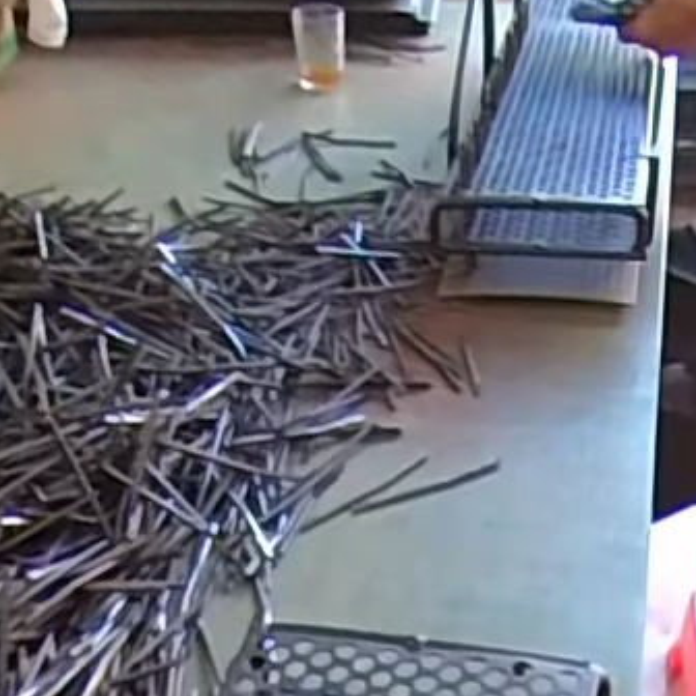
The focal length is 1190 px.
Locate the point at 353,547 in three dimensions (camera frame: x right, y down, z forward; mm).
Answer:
(3, 110, 649)

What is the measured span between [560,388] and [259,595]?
265 millimetres

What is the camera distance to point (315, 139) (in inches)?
47.84

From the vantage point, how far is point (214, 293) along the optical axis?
883 mm

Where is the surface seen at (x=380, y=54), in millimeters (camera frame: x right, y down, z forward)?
(38, -338, 1408)

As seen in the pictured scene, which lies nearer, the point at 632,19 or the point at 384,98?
the point at 632,19

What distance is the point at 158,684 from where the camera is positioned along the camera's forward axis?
0.558m

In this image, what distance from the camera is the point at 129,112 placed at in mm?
1282

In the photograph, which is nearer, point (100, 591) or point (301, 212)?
point (100, 591)

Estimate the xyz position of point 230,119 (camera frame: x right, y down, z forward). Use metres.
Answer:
(-0.123, -0.240, 1.286)

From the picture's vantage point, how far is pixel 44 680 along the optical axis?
0.545 m

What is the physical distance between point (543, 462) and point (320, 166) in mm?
526

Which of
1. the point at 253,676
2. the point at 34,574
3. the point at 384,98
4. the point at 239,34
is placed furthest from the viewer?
the point at 239,34

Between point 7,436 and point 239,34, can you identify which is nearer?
point 7,436

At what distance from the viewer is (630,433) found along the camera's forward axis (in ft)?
2.422

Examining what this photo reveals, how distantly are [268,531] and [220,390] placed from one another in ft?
0.409

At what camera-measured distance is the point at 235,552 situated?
2.133 feet

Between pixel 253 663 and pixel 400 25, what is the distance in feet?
3.709

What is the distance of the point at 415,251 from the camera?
0.942 metres

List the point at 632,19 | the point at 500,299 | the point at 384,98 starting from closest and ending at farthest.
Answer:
the point at 500,299, the point at 632,19, the point at 384,98

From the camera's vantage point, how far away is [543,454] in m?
0.722

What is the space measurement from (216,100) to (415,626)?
0.828m

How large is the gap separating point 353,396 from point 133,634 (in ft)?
0.801
